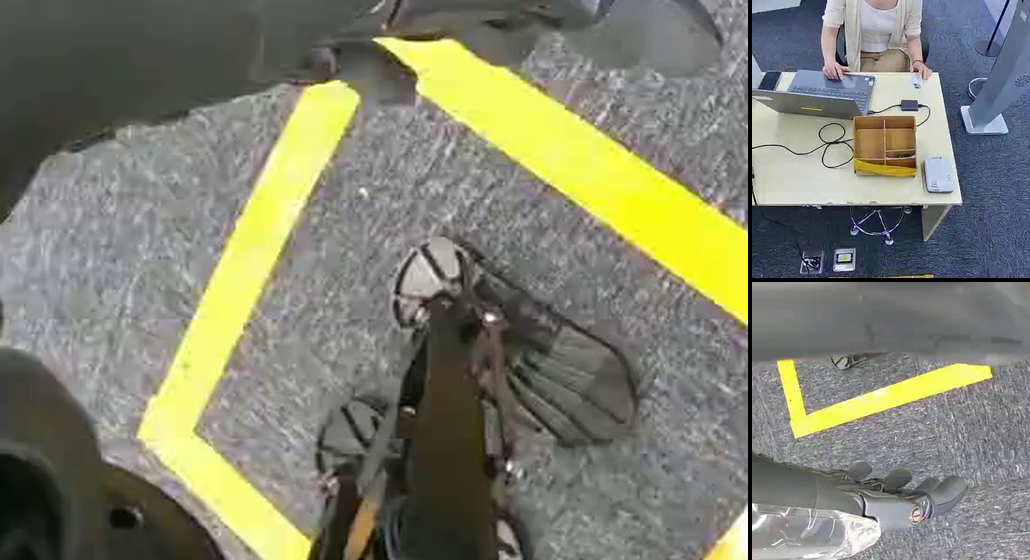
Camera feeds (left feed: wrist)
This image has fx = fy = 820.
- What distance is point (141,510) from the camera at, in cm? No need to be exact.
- Roughly 20 cm.
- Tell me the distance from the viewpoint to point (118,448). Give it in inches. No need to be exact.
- Roughly 29 in.
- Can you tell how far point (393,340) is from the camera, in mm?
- Roughly 590 mm.
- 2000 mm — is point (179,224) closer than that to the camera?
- Yes.
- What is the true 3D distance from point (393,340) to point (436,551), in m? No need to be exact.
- Roughly 0.30 m.
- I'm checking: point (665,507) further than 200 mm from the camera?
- Yes.
